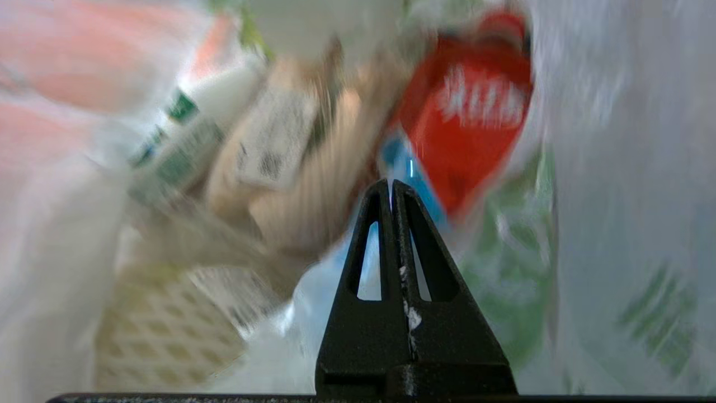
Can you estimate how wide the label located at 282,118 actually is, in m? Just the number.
0.040
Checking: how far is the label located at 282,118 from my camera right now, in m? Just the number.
0.224
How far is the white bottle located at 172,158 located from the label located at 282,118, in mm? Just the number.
73
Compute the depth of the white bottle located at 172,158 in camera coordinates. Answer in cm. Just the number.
22.6
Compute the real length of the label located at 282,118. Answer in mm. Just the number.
63
